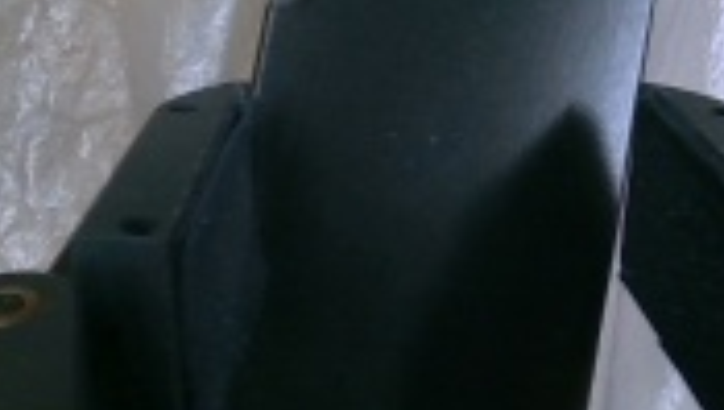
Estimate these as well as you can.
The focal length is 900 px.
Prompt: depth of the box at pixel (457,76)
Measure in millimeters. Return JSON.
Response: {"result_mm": 99}

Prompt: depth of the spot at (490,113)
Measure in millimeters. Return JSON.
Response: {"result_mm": 99}

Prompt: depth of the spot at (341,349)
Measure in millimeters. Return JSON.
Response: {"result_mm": 97}

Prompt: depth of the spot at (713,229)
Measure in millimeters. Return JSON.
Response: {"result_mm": 88}

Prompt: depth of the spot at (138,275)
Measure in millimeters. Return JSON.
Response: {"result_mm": 76}

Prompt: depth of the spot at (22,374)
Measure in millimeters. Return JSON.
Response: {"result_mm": 68}

